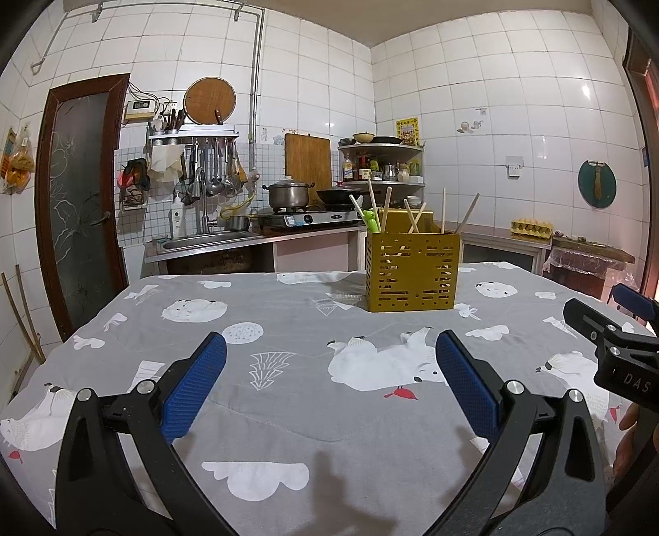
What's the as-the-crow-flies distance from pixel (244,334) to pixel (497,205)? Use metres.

Approx. 1.988 metres.

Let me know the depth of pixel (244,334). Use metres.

Approx. 0.336 metres.

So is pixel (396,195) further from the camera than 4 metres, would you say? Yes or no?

No.

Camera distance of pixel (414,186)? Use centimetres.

Approx. 214.7 centimetres.

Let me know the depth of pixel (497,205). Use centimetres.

Approx. 162.0 centimetres.

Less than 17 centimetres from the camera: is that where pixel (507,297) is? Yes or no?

No.

